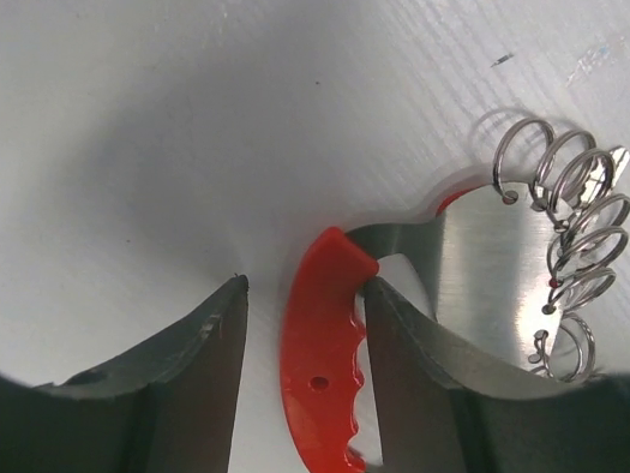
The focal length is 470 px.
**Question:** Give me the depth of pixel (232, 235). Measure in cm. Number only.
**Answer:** 14.5

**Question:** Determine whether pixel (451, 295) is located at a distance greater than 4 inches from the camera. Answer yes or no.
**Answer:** yes

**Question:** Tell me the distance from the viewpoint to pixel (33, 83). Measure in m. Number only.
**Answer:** 0.126

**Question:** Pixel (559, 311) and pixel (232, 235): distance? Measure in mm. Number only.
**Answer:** 109

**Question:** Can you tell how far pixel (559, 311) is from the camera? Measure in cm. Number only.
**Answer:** 15.3

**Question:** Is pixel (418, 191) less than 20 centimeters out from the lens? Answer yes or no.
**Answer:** yes

